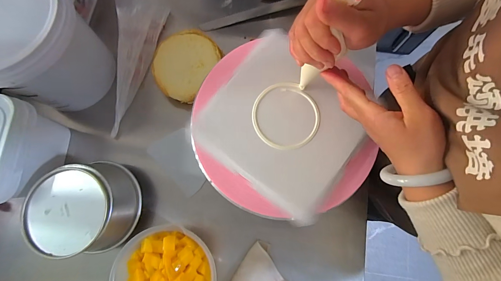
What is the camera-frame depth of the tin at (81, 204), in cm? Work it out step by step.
Edge pixels: (21, 210), (141, 210)
True size across the view ≈ 20.3 cm
Size in the image = 141 - 21 = 120 px
Focal length ≈ 260 px
Depth = focal length · true size / size in the image = 260 · 20.3 / 120 = 44.0 cm
